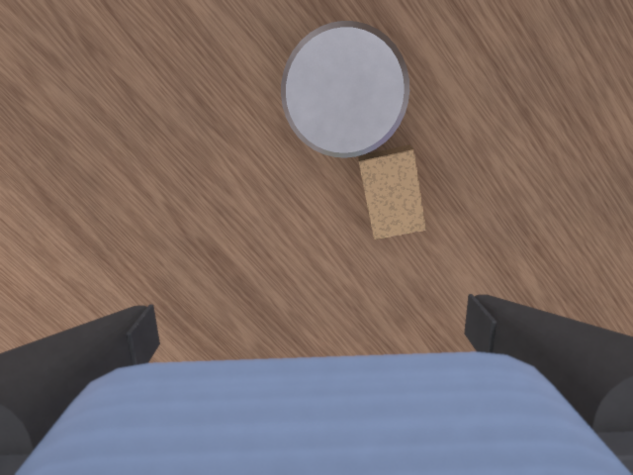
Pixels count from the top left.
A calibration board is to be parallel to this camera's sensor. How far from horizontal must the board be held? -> Approx. 22 deg
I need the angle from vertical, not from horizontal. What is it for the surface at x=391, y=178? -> Approx. 90 deg
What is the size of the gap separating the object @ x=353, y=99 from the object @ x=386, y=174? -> Approx. 5 millimetres
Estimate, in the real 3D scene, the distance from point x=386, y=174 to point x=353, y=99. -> Approx. 58 millimetres
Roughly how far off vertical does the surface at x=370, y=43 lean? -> Approx. 90 deg
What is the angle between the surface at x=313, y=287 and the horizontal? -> Approx. 0 deg
